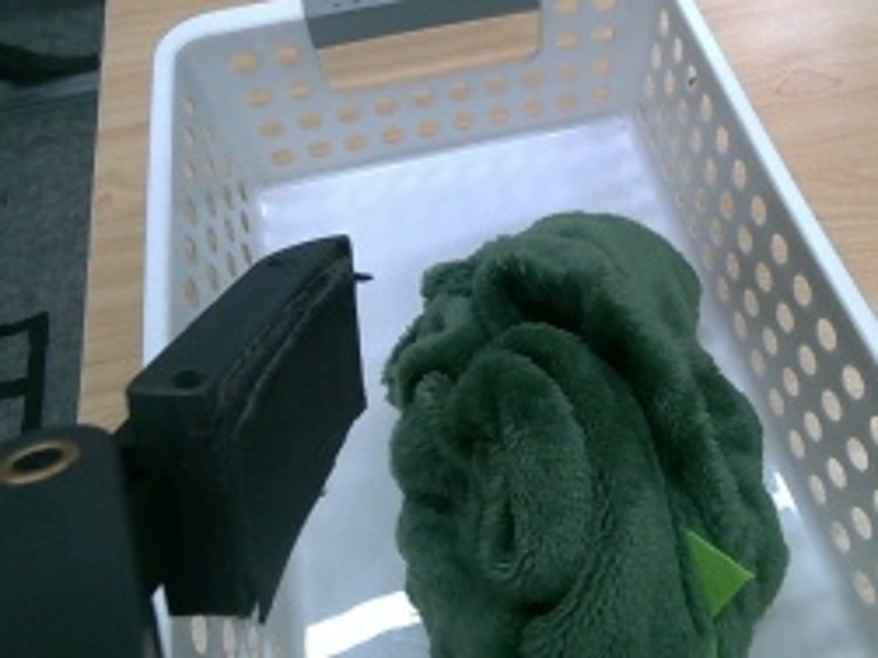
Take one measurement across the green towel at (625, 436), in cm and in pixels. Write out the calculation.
Real size ≈ 9.9 cm
Edge pixels: (392, 456), (758, 426)
Size in pixels = √((758 − 392)² + (456 − 426)²) = 367 px
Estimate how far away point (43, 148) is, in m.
1.087
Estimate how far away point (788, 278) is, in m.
0.213
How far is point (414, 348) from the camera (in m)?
0.188
